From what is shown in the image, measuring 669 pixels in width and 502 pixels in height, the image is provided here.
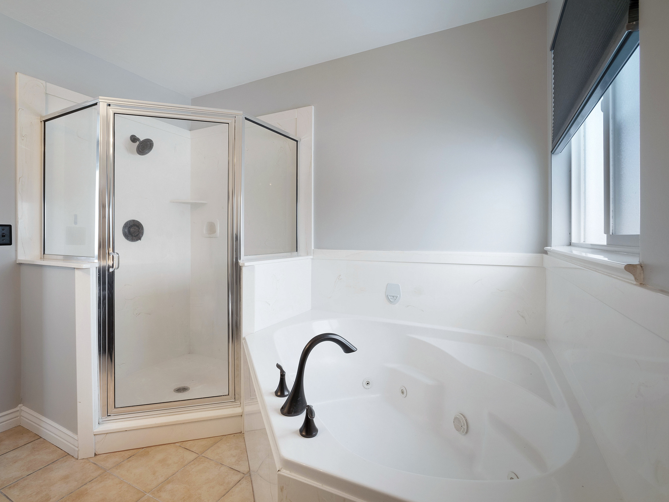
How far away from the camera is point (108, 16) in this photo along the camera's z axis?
5.78 feet

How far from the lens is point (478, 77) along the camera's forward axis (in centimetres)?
181

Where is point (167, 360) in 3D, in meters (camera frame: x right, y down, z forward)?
(-0.96, 0.63, 1.77)

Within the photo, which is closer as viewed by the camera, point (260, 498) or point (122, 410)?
point (260, 498)

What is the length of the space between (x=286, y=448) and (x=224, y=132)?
1617 mm

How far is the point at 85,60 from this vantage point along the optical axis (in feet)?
6.82

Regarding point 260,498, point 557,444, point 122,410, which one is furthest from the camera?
point 122,410

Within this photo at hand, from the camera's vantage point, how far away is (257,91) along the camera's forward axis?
2.50 meters

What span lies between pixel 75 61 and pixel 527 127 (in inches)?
111

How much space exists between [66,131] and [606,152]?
8.42ft

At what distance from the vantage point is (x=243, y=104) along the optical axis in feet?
8.39

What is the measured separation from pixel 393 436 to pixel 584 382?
78cm

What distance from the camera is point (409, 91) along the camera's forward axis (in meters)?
1.98

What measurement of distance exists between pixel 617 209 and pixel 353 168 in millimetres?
1430

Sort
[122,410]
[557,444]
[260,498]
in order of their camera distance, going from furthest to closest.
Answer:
[122,410]
[260,498]
[557,444]

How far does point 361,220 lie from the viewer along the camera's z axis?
213 cm

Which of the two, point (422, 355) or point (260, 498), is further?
point (422, 355)

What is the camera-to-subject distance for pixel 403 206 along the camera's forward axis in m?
2.00

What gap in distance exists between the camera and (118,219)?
1.63 meters

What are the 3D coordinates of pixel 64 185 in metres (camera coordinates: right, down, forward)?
(-1.56, -0.38, 1.77)

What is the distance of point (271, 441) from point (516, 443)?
79 cm

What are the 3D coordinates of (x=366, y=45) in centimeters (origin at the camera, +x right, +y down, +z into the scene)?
(20, -133, 204)

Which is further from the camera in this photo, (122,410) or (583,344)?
(122,410)
